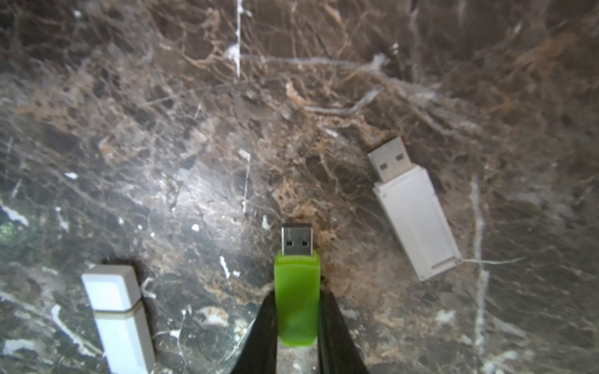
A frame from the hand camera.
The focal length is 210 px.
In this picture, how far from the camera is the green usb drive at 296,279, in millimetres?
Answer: 83 millimetres.
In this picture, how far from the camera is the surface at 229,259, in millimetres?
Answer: 92 millimetres.
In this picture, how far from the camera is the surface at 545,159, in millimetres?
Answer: 78 millimetres.
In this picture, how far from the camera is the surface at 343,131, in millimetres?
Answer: 76 millimetres.
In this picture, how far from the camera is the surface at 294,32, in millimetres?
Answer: 69 millimetres.
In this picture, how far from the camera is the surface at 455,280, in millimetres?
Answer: 92 millimetres.
